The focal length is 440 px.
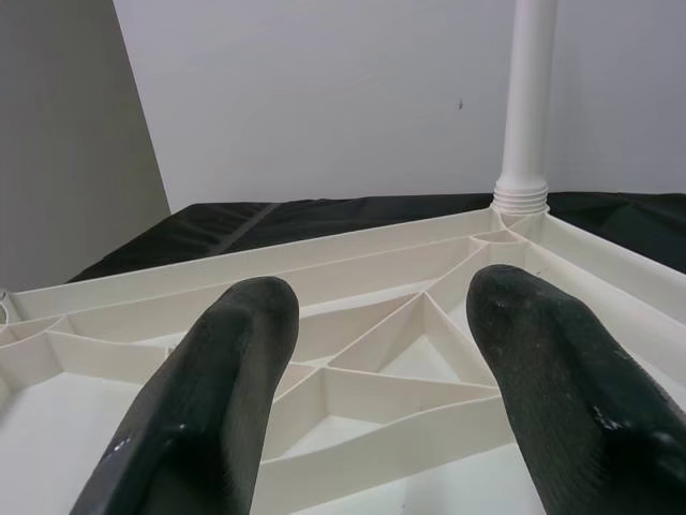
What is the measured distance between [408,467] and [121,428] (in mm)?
154

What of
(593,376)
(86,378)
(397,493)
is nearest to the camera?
(593,376)

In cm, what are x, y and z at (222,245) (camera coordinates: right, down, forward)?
(-15.2, -1.6, 51.9)

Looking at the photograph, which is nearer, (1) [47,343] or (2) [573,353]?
(2) [573,353]

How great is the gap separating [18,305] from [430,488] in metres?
0.317

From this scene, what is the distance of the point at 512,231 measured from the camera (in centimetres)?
36.7

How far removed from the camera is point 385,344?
0.253 meters

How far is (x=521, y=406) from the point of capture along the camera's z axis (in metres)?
0.081

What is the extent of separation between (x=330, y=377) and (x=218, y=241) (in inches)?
14.31

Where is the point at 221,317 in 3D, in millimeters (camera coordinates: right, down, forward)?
(-22, 10, 75)

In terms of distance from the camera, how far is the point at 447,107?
1.850 ft

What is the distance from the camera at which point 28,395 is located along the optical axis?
0.859 feet

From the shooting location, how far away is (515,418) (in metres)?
0.084

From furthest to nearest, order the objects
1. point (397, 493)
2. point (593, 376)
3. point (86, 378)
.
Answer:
point (86, 378), point (397, 493), point (593, 376)

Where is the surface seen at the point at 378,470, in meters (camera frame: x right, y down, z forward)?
(0.012, 0.089, 0.183)

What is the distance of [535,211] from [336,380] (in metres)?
0.262

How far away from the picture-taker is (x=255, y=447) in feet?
0.245

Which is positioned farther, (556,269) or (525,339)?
(556,269)

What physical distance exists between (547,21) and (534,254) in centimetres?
19.1

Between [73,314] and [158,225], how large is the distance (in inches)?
14.11

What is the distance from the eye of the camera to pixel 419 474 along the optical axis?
7.37 inches

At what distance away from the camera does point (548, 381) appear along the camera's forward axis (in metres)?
0.069

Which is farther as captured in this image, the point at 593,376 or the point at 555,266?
the point at 555,266
